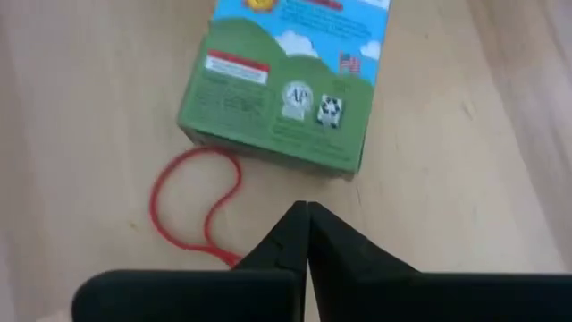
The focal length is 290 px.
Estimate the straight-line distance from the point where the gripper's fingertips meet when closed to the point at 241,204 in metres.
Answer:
0.038

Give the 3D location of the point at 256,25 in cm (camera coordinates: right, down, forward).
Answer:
(-1.1, -5.6, 11.8)

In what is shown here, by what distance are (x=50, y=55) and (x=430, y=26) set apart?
0.195 metres

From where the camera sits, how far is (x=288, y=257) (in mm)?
64

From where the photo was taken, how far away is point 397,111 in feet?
0.493

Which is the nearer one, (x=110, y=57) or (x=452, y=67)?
(x=110, y=57)

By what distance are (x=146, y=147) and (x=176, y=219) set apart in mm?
36

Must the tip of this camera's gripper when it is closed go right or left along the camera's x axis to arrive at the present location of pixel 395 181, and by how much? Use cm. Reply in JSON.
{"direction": "right", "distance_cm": 4.5}

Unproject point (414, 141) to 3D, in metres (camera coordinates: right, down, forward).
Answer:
(0.067, -0.011, 0.149)

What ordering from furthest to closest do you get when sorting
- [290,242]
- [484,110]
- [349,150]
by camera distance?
[484,110] > [349,150] > [290,242]

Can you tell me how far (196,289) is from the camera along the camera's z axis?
3.4cm

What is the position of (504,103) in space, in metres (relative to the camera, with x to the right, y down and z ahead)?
(0.123, -0.033, 0.159)

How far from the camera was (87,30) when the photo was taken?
137 millimetres

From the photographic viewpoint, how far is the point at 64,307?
0.386 feet

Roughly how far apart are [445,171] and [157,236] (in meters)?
0.143

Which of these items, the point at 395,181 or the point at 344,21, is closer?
the point at 344,21

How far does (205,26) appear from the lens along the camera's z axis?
145mm

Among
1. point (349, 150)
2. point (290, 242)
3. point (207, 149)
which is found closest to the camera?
point (290, 242)

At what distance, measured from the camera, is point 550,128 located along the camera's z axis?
0.526 feet

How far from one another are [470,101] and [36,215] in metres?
0.218

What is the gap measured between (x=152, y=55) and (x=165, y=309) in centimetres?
13.5

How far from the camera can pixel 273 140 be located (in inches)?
4.37

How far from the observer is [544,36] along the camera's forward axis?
170 mm

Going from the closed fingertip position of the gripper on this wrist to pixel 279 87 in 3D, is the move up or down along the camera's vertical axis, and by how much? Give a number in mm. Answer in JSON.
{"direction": "up", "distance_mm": 48}

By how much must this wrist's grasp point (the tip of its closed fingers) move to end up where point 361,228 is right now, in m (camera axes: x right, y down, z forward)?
(0.027, 0.013, 0.029)

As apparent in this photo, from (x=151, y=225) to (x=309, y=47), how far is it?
102 millimetres

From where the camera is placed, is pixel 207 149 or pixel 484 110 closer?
pixel 207 149
